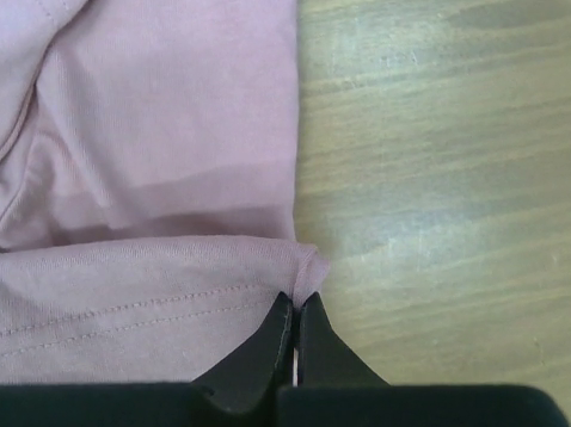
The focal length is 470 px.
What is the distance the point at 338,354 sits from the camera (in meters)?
0.092

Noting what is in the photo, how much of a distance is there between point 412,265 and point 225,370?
0.128 m

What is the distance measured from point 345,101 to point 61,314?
0.410ft

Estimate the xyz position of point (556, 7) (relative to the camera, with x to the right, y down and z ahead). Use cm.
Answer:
(10.1, -7.7, 17.1)

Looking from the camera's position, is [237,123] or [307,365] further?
[237,123]

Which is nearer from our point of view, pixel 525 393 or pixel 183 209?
pixel 525 393

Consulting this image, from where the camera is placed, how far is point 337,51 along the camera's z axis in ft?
0.570

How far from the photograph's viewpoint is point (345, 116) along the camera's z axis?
0.180 meters

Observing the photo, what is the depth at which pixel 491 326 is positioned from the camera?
20.4cm

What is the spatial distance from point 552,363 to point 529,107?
0.121m

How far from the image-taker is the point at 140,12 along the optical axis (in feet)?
0.531

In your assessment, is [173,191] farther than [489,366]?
No

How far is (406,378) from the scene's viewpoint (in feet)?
0.689

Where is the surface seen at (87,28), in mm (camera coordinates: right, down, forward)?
(-64, -61, 161)

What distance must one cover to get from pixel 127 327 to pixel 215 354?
0.031 meters

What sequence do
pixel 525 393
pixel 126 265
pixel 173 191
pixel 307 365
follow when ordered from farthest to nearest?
1. pixel 173 191
2. pixel 126 265
3. pixel 307 365
4. pixel 525 393

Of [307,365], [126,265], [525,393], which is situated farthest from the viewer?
[126,265]

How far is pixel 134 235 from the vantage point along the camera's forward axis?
6.98 inches

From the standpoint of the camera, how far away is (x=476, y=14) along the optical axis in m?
0.171

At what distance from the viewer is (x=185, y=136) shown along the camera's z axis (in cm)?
17.0

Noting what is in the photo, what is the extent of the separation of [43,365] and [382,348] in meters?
0.134

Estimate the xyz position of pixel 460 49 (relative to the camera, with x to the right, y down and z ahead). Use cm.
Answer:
(6.6, -6.1, 17.4)

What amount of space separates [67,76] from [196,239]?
0.224 feet
